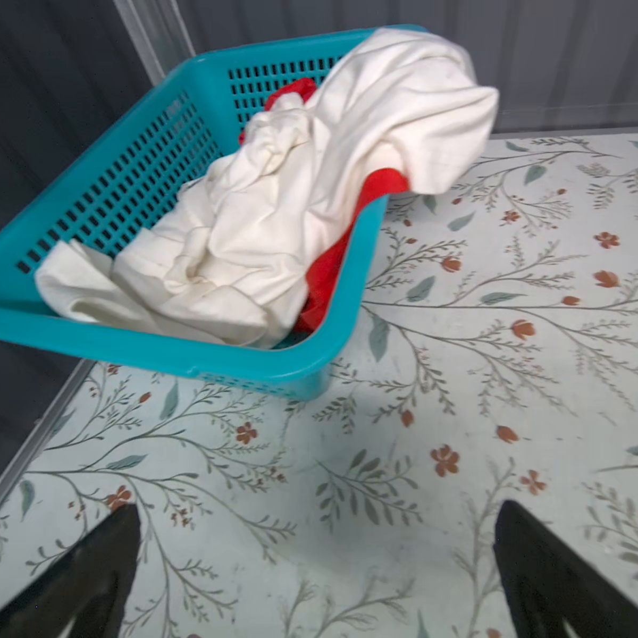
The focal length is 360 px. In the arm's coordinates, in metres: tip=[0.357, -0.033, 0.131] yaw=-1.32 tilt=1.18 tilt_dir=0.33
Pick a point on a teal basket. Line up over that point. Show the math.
Teal basket: pixel (108, 198)
Going straight down, the gripper lands at: (357, 583)
Error right in the image: about -0.183 m
Error up in the image: about 0.252 m
Image right, in the arm's axes = (cos(yaw), sin(yaw)) = (cos(-1.32), sin(-1.32)) = (0.248, -0.969)
Image up, in the arm's axes = (-sin(yaw), cos(yaw)) = (0.969, 0.248)
Move = error right * image right + error up * image up = -0.183 * (0.248, -0.969) + 0.252 * (0.969, 0.248) = (0.199, 0.240) m
Target = tip + move = (0.357, -0.033) + (0.199, 0.240) = (0.556, 0.207) m
Distance to move = sqrt(0.199^2 + 0.240^2) = 0.312 m
Lined up already (within 0.02 m)? 0.312 >= 0.02, so no
